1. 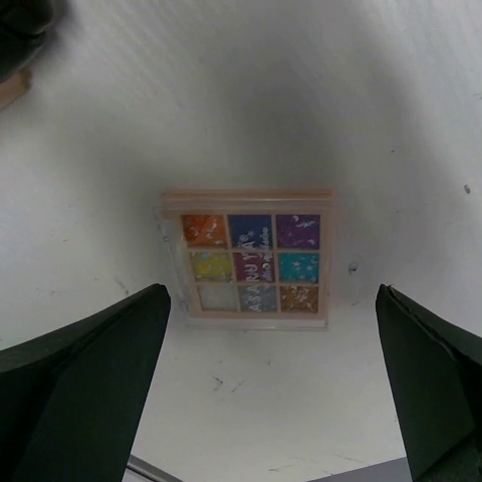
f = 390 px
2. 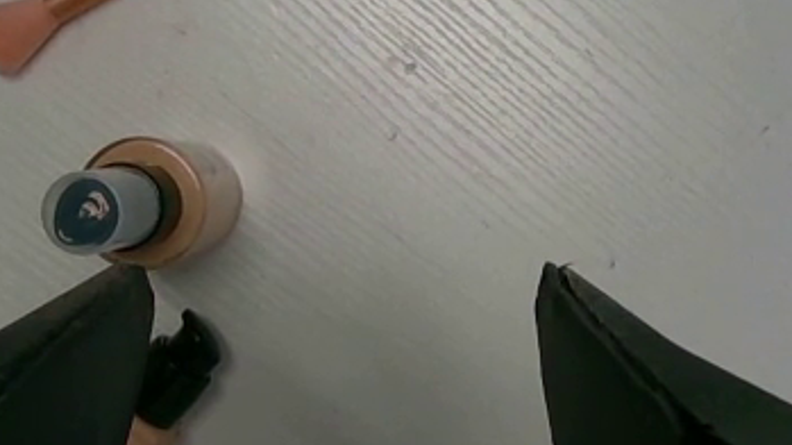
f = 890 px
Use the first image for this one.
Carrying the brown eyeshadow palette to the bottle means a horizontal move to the left in the frame.
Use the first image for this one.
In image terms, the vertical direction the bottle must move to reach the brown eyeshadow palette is down.
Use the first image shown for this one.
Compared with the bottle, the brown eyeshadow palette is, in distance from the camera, farther.
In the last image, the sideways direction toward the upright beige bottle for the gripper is left.
